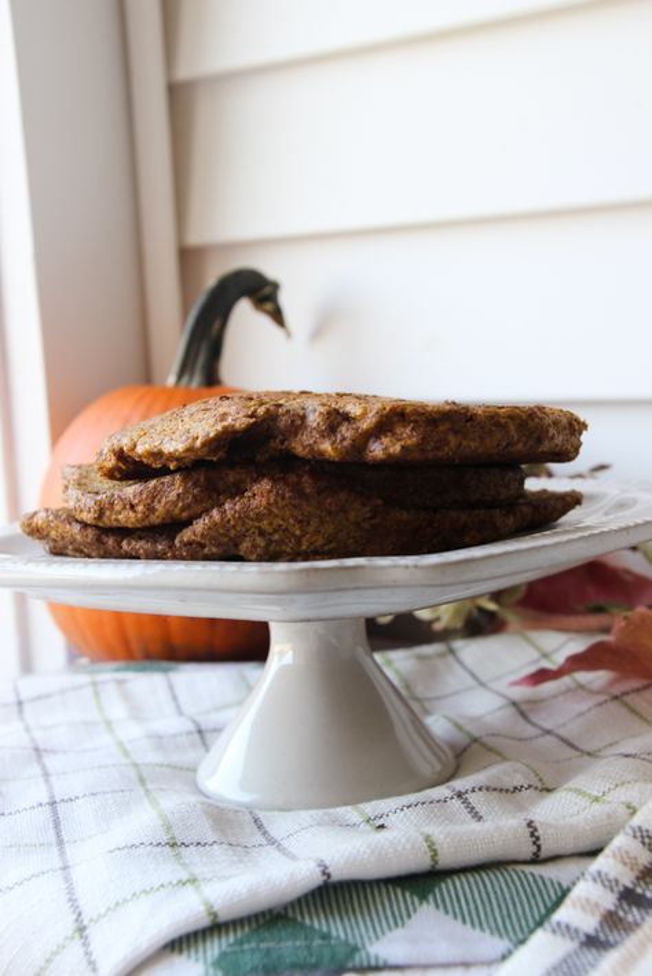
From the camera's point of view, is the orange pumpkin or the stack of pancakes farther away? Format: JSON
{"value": "orange pumpkin"}
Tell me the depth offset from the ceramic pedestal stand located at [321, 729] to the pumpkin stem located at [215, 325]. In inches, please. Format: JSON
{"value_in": 7.6}
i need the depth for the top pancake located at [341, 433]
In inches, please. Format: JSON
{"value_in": 13.8}
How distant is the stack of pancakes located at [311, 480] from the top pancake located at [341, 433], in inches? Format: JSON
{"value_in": 0.5}
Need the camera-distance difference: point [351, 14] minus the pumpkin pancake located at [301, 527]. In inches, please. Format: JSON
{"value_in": 9.3}
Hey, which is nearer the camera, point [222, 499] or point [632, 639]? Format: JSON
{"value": "point [222, 499]"}
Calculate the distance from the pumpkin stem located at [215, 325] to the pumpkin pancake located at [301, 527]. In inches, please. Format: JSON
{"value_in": 10.1}
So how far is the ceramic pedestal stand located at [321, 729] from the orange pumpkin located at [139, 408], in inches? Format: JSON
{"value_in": 8.3}
